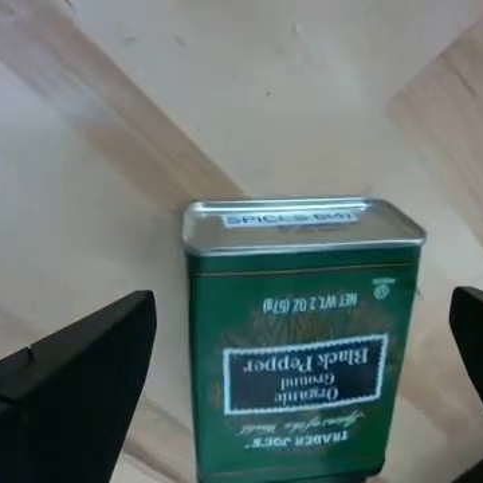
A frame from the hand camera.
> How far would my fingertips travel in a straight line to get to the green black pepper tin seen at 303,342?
~0.008 metres
